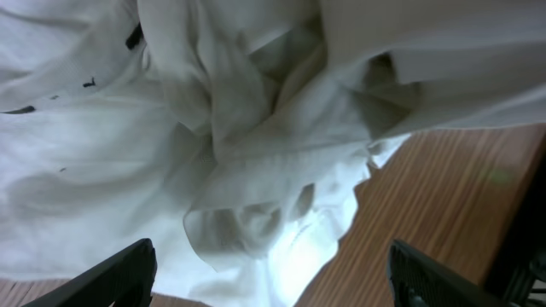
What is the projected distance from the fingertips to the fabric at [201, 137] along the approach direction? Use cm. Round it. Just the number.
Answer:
7
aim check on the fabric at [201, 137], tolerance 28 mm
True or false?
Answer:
False.
